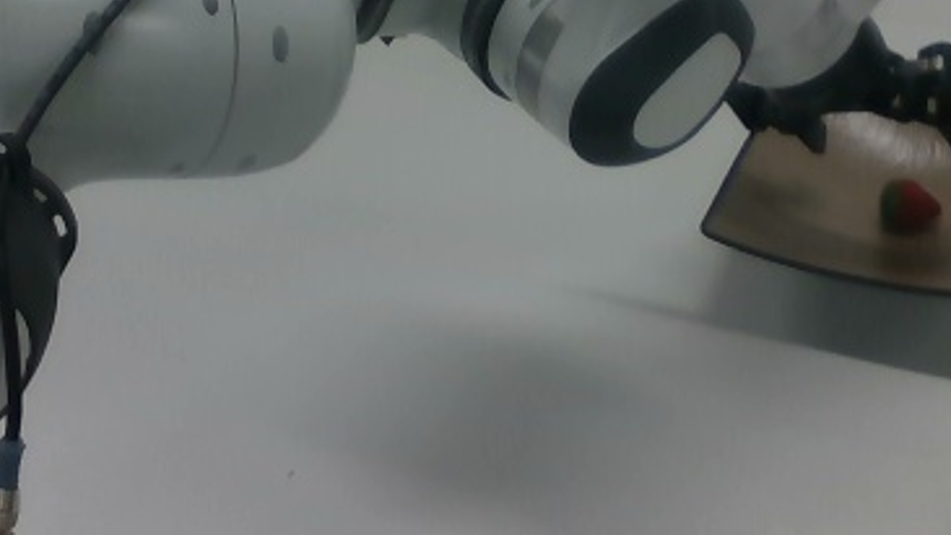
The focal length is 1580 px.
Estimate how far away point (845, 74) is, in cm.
88.6
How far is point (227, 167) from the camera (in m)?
0.657
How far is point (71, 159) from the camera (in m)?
0.611
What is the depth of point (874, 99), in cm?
93.5
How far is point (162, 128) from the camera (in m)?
0.622
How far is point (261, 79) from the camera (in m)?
0.633
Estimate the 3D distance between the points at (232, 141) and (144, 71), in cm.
5.3
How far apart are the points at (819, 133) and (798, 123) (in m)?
0.059
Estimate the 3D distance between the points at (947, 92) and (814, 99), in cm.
7.9
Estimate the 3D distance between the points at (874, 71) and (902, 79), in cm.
3.1
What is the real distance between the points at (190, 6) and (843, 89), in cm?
43.3
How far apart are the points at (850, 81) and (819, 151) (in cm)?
15.0
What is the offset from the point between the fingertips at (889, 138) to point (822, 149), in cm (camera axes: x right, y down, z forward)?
-3.8, 0.8, 2.0
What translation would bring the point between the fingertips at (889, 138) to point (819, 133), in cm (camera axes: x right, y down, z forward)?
-4.0, -0.2, 1.8
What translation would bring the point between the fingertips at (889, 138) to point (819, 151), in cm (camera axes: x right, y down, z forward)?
-4.0, 1.0, 1.8
